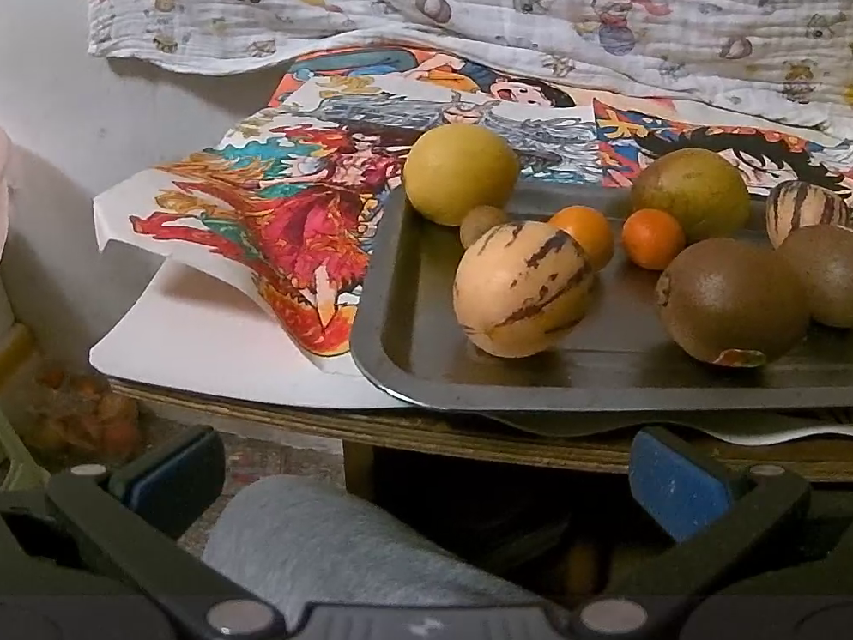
Which would survive longer if the image were gradually cropped from the left: the brown kiwi-like fruit at (843, 273) or the striped fruit at (523, 284)? The brown kiwi-like fruit.
Which way, right or left, should the view swing so the shot moves off the striped fruit at (523, 284) and onto the brown kiwi-like fruit at (843, 273)? Right.
Would the centre of the photo get closer to the metal tray at (619, 362) if the metal tray at (619, 362) were nudged slightly leftward? Yes.
